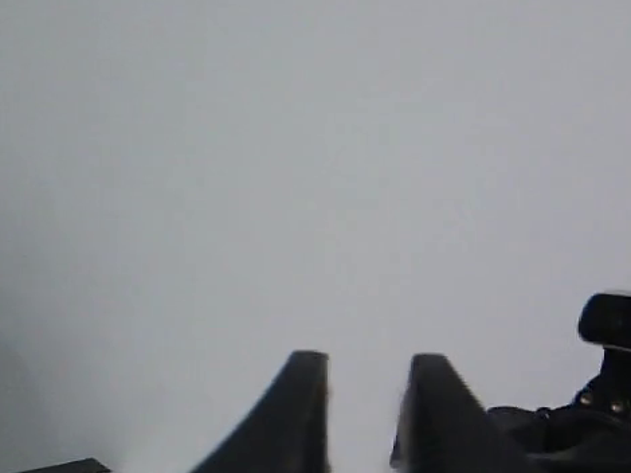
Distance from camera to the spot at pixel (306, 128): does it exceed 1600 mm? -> no
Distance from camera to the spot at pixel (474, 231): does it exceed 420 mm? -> yes
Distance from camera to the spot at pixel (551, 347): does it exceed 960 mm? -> no
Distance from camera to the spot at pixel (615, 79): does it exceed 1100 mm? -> no
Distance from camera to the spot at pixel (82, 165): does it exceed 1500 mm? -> no
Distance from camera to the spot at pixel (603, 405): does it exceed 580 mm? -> no
